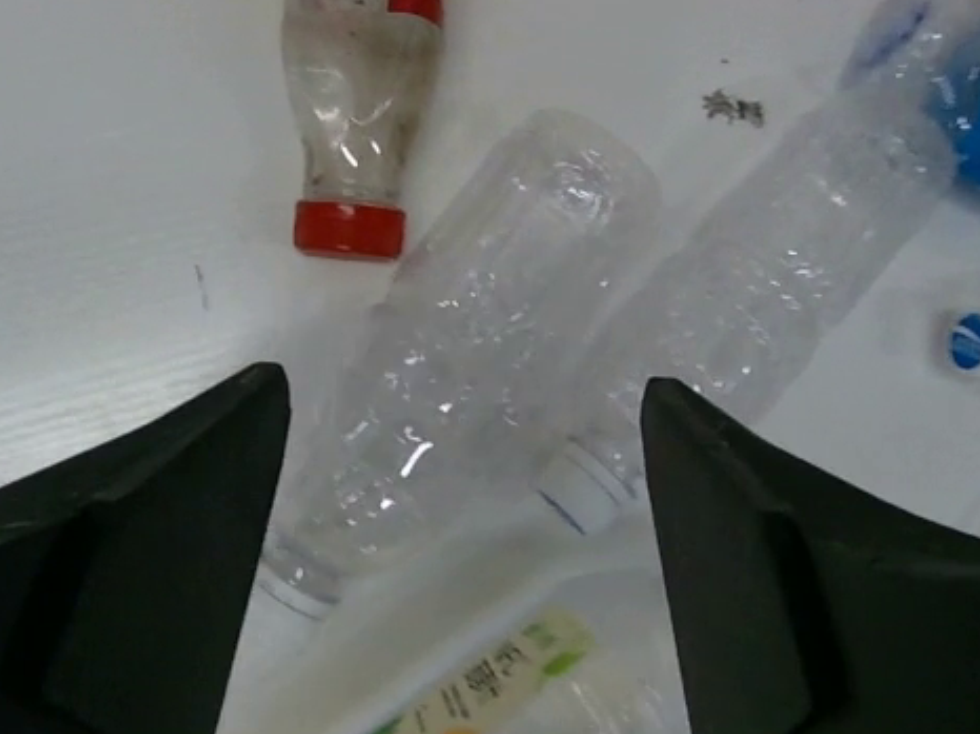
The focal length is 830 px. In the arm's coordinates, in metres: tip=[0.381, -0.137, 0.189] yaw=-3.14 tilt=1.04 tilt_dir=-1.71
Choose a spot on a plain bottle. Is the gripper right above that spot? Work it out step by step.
Plain bottle: at (440, 354)
Where the gripper would land: (382, 403)
Gap right in the picture ≈ 0.019 m
Gap up in the picture ≈ 0.018 m
Picture right, in the arm's axes = (cos(yaw), sin(yaw)) = (cos(-3.14), sin(-3.14)) = (-1.000, -0.002)
Picture up, in the arm's axes = (-sin(yaw), cos(yaw)) = (0.002, -1.000)
Move = gap right × picture right + gap up × picture up = 0.019 × (-1.000, -0.002) + 0.018 × (0.002, -1.000) = (-0.019, -0.018) m
Goal = tip + move = (0.381, -0.137) + (-0.019, -0.018) = (0.362, -0.155) m
Distance to move = √((-0.019)² + (-0.018)²) = 0.026 m
Lined up (within 0.02 m)? 0.026 ≥ 0.02, so no
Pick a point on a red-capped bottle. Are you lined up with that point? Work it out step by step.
Red-capped bottle: at (358, 38)
Where the gripper would land: (382, 403)
Gap right in the picture ≈ -0.014 m
Gap up in the picture ≈ 0.126 m
Picture right, in the arm's axes = (cos(yaw), sin(yaw)) = (cos(-3.14), sin(-3.14)) = (-1.000, -0.002)
Picture up, in the arm's axes = (-sin(yaw), cos(yaw)) = (0.002, -1.000)
Move = gap right × picture right + gap up × picture up = -0.014 × (-1.000, -0.002) + 0.126 × (0.002, -1.000) = (0.014, -0.126) m
Goal = tip + move = (0.381, -0.137) + (0.014, -0.126) = (0.395, -0.263) m
Distance to move = √(0.014² + (-0.126)²) = 0.127 m
Lined up (within 0.02 m)? 0.127 ≥ 0.02, so no
